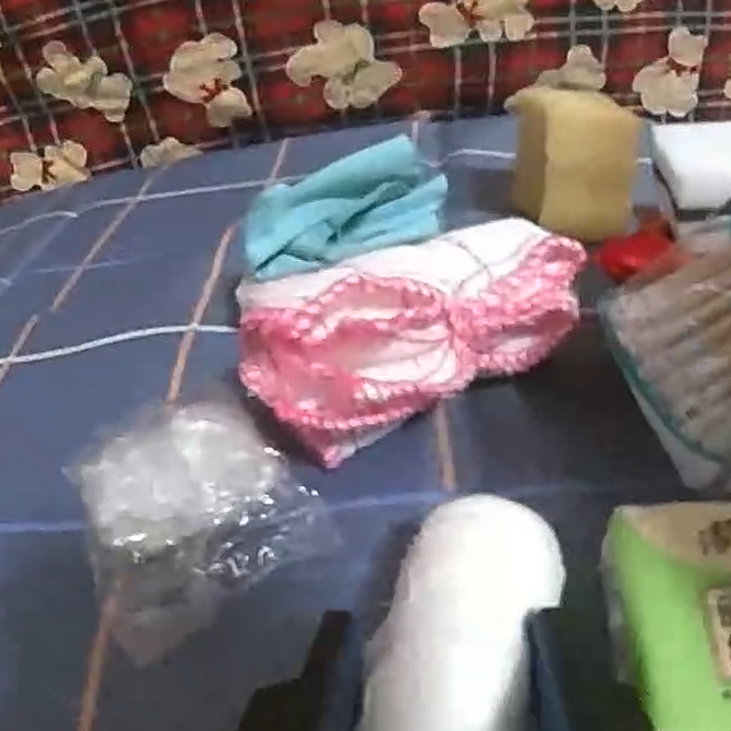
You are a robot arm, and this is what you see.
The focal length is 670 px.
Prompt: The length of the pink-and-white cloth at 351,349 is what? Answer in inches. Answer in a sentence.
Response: Taking its longest dimension, the pink-and-white cloth at 351,349 measures about 3.7 inches.

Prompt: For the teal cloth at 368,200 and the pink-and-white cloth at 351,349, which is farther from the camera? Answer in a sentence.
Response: Ranking the teal cloth at 368,200 and the pink-and-white cloth at 351,349 by depth, the farther comes out as the teal cloth.

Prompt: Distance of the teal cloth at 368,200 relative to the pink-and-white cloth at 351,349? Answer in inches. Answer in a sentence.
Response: The estimated distance from the teal cloth at 368,200 to the pink-and-white cloth at 351,349 is 3.1 inches.

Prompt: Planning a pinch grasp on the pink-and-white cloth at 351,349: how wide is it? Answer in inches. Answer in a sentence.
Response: The true width of the pink-and-white cloth at 351,349 is 1.8 inches.

